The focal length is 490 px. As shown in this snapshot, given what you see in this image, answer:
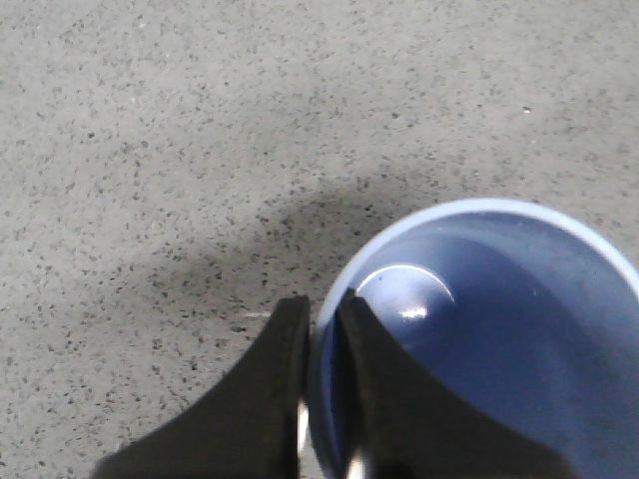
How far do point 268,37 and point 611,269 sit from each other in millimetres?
182

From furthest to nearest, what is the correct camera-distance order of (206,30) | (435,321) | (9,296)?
(206,30)
(9,296)
(435,321)

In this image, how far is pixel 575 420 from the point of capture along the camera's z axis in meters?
0.132

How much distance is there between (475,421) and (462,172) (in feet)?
0.577

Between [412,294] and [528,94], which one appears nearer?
[412,294]

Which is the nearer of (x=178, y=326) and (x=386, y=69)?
(x=178, y=326)

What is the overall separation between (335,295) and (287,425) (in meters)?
0.041

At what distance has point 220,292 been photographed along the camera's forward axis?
8.50 inches

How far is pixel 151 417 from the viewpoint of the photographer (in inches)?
8.10

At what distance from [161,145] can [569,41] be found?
20.6 cm

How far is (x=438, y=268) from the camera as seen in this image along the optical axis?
0.183 metres

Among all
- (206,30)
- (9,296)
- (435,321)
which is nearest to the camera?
(435,321)

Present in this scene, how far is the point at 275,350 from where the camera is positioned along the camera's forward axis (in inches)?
3.60

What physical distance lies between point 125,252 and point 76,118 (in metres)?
0.067

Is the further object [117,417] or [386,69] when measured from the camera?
[386,69]

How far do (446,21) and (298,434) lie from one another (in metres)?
0.218

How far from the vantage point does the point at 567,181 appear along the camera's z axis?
23.4 centimetres

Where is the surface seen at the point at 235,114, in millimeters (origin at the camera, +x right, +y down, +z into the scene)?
(-40, -49, 231)

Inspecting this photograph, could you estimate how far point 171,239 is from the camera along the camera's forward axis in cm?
21.9

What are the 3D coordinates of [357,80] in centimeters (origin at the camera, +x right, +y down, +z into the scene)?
(1.8, -6.6, 23.7)

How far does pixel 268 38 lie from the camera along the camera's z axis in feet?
0.781

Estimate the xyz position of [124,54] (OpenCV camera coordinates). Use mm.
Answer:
(-93, -77, 233)

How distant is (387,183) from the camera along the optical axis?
22.9cm
